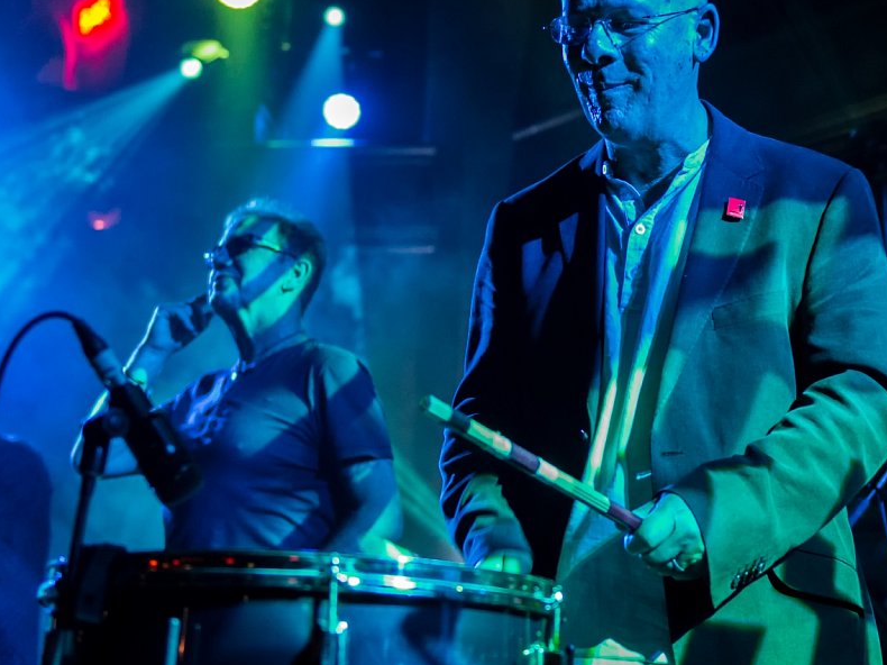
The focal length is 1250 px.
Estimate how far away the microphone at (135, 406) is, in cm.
214.6
